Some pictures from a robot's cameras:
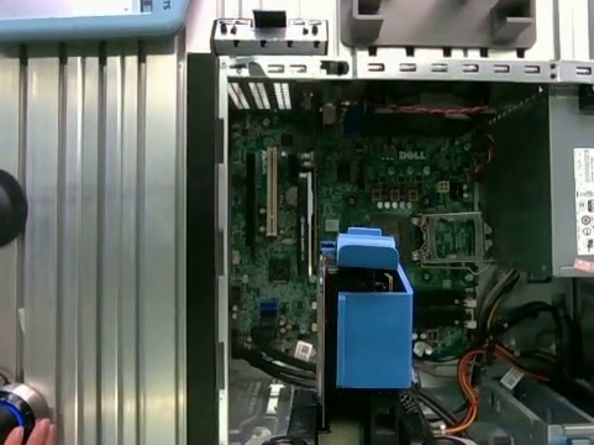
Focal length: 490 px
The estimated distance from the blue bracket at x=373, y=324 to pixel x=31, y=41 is 50.8 cm.
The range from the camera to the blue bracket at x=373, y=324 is 12.8 cm.
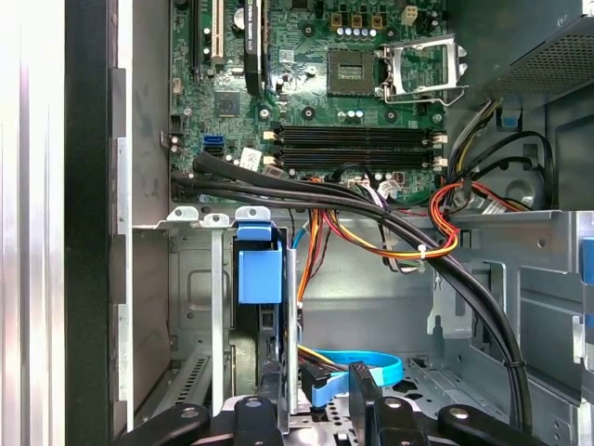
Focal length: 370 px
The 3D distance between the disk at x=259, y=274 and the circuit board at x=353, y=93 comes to 21.4 cm.
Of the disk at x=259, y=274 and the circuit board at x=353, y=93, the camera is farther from the circuit board.
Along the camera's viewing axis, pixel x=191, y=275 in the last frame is 33.1 cm out.
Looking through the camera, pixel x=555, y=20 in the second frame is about 21.4 cm away.
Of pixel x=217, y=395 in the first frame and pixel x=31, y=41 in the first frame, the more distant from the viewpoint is pixel x=31, y=41 in the first frame.
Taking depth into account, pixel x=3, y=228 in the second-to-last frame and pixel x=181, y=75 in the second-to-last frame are 23.5 cm apart.
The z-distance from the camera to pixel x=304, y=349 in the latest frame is 23.4 cm.
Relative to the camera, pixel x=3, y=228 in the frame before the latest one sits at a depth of 50.2 cm.
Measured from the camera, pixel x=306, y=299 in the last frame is 34.2 cm away.
